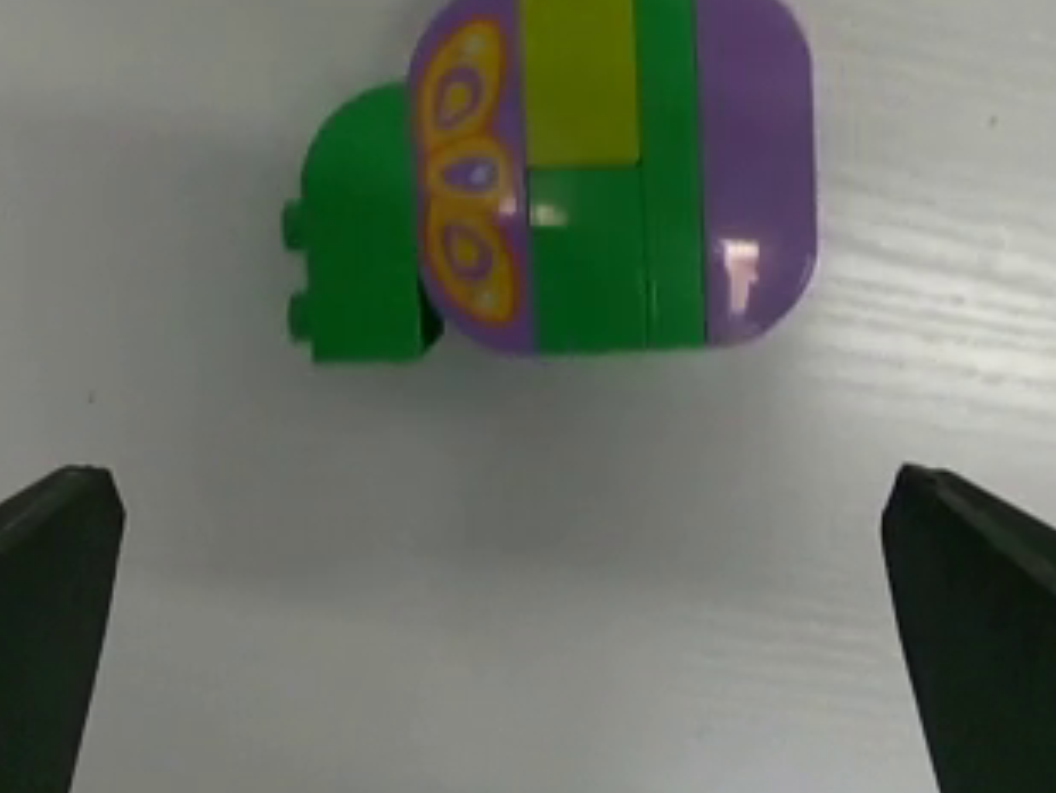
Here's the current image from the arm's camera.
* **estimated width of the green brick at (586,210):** 18 mm
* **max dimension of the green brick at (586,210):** 30 mm
